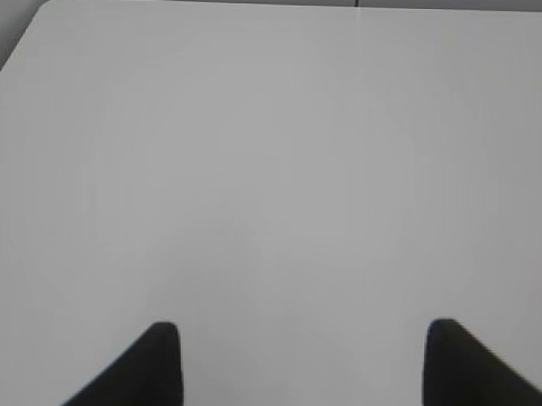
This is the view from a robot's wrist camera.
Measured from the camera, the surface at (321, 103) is 491 mm away.
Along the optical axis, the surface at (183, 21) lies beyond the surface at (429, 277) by 217 mm.
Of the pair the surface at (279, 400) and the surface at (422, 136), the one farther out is the surface at (422, 136).
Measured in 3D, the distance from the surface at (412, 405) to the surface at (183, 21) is 441 mm.
